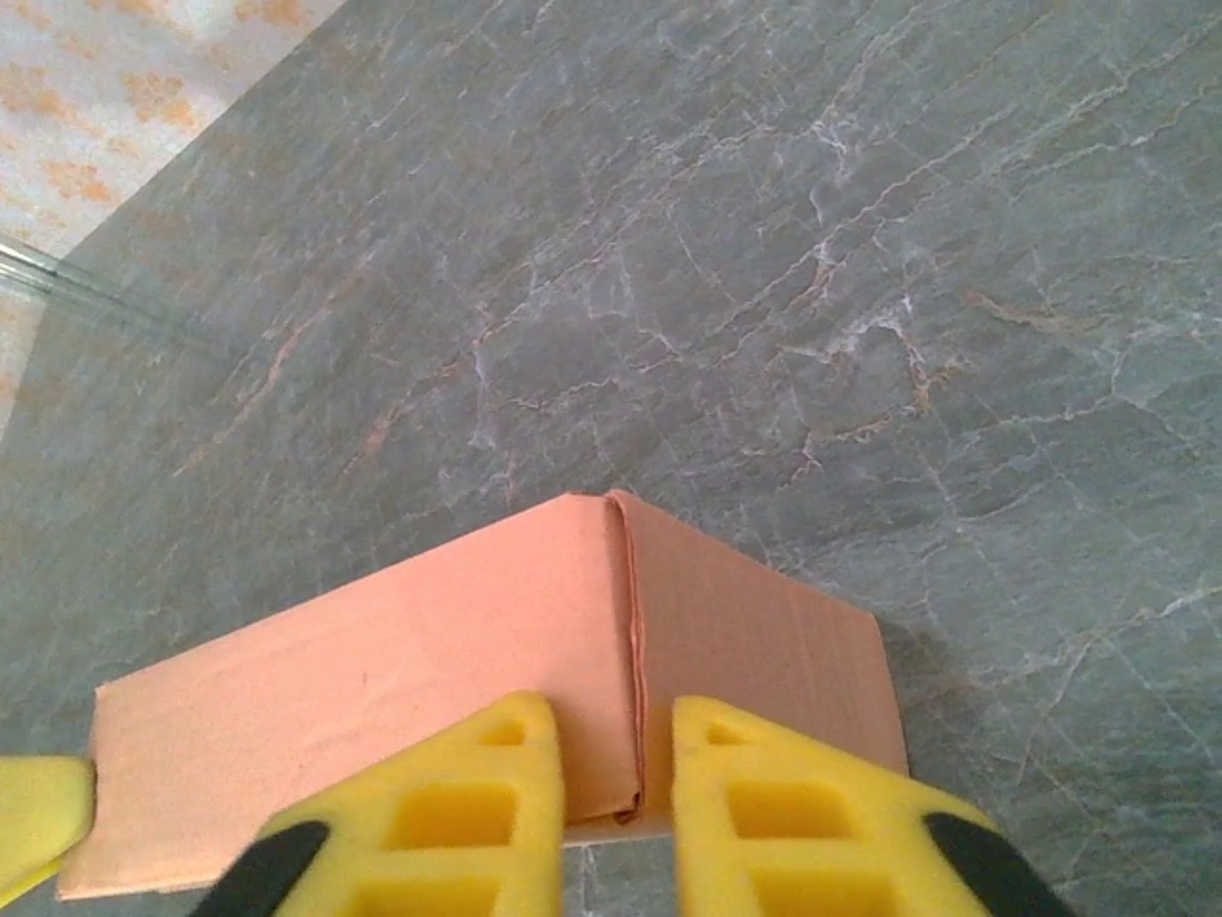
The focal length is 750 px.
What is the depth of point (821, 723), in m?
0.127
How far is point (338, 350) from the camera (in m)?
0.354
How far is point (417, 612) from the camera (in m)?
0.114
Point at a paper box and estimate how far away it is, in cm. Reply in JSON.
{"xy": [596, 602], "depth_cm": 9.5}
